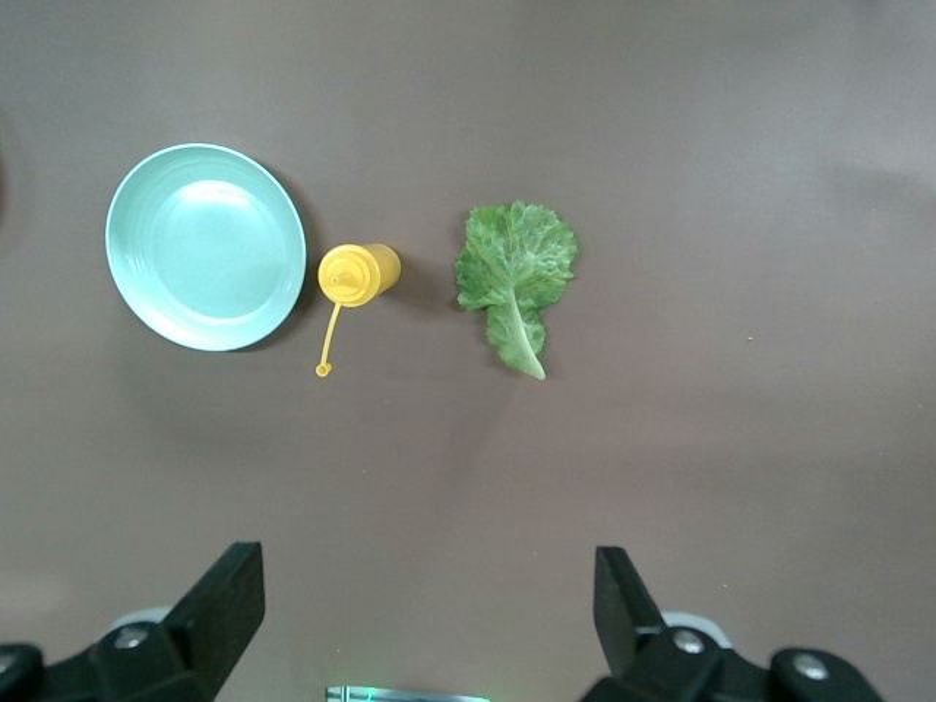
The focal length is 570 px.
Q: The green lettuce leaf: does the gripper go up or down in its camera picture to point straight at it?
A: up
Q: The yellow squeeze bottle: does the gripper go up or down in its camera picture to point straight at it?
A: up
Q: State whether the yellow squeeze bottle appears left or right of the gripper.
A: left
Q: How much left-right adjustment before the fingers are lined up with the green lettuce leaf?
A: right by 6.3 centimeters
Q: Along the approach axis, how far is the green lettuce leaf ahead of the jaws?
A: roughly 40.0 centimeters
